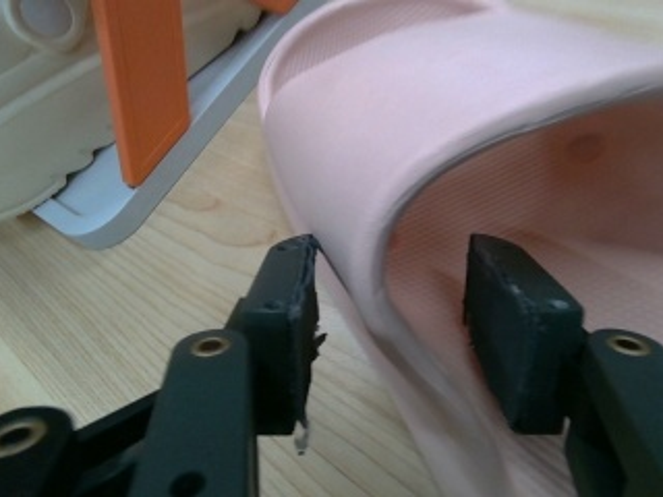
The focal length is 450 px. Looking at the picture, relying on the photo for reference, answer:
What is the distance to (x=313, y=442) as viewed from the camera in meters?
0.134

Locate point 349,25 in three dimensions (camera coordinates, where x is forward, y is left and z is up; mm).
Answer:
(158, -6, 79)

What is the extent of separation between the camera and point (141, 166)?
0.621ft

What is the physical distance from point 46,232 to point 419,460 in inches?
7.69

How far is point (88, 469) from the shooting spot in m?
0.063

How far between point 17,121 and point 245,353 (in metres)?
0.171

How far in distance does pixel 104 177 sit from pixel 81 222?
23mm

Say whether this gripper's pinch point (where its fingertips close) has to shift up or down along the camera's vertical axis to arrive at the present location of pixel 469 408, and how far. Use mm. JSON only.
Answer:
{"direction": "down", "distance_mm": 28}

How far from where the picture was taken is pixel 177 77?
185 mm

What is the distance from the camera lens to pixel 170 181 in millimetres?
202

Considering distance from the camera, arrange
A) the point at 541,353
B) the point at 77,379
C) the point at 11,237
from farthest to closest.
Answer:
1. the point at 11,237
2. the point at 77,379
3. the point at 541,353

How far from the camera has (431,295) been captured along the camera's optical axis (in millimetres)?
134

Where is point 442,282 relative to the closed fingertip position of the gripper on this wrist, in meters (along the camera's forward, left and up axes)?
(0.024, -0.019, -0.004)

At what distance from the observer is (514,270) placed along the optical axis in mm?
81

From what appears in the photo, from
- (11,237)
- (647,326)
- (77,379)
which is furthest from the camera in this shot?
(11,237)

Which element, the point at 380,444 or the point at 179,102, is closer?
the point at 380,444

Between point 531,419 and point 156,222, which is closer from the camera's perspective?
point 531,419

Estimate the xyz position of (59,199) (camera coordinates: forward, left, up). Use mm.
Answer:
(207, 121, 22)

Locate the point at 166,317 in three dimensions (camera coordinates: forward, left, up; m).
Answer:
(0.172, 0.061, -0.026)

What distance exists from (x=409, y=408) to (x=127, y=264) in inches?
5.15

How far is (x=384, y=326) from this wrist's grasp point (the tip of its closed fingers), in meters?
0.030

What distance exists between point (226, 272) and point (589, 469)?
0.136m

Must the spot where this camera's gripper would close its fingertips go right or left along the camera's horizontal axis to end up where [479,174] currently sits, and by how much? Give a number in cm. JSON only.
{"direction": "right", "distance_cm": 3.4}

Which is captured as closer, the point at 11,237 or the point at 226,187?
the point at 226,187

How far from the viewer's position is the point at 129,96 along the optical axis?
0.566 feet

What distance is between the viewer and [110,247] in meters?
0.199

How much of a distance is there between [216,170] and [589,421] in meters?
0.172
